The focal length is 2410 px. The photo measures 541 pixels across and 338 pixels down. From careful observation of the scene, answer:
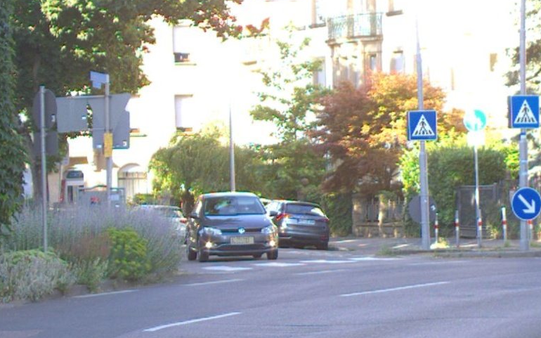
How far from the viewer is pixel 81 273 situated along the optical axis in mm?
32660

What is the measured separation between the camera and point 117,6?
5457 cm

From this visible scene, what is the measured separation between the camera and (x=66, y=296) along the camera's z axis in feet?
105

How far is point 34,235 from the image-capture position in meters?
32.8

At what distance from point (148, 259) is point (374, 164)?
44.1 m

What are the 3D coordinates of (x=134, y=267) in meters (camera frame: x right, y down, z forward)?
(-1.98, 1.43, 35.06)

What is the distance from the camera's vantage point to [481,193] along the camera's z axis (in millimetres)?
70294

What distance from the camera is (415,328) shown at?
24070 millimetres

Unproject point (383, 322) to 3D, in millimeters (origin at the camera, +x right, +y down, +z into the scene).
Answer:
(1175, 1592, 25031)

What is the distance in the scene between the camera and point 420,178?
7871 cm

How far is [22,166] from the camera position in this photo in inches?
1286

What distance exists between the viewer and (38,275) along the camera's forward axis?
31.8m

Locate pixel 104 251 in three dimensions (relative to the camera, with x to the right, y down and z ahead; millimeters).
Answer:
(-2355, 1167, 34031)
